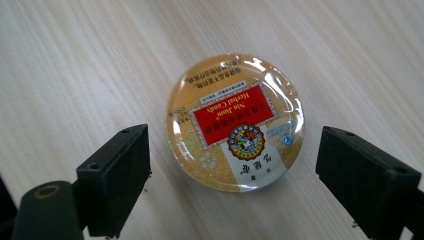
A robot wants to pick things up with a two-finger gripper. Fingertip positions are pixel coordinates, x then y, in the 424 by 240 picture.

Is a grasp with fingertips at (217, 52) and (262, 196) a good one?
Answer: Yes

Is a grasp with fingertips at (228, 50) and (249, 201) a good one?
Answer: Yes

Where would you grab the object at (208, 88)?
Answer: [[184, 64], [279, 185]]

